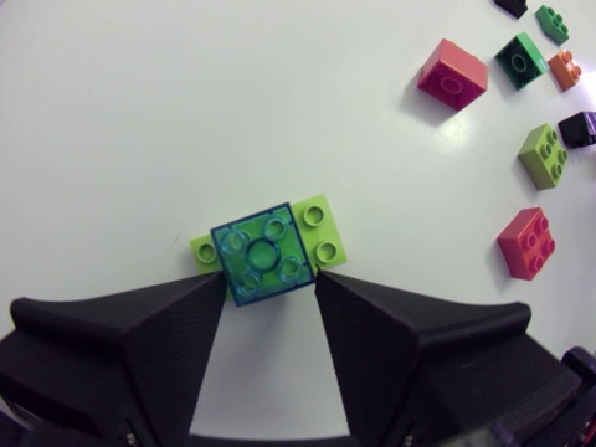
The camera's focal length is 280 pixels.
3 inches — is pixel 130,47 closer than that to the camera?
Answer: no
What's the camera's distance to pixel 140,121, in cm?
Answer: 13.8
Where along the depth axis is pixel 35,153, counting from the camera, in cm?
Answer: 13.6
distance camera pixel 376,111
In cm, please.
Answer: 14.1
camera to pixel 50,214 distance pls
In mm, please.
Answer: 136
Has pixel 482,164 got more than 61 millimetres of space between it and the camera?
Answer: yes
